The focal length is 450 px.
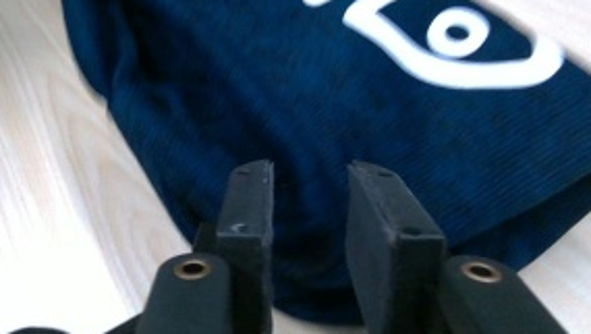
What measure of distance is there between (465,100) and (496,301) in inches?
4.05

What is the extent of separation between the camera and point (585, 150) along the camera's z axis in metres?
0.146

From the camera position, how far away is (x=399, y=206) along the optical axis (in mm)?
82

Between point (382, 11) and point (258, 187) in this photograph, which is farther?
point (382, 11)

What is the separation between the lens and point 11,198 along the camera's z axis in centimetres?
20.4

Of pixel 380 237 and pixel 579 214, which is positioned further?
pixel 579 214

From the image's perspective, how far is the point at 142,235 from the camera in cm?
19.1

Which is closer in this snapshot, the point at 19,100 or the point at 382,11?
the point at 382,11

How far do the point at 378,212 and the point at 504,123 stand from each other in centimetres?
9.0

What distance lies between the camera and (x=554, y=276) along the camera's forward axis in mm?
180

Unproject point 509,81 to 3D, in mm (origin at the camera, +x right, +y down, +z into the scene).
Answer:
(72, -29, 157)

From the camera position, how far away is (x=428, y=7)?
0.175 m

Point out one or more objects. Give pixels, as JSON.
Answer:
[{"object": "garment", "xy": [251, 94]}]

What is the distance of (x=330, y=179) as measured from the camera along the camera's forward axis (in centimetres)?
12.7

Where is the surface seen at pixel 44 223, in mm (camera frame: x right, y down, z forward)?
(-113, 25, 196)

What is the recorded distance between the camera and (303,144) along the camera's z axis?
0.134 metres

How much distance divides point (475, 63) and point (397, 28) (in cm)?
3.1
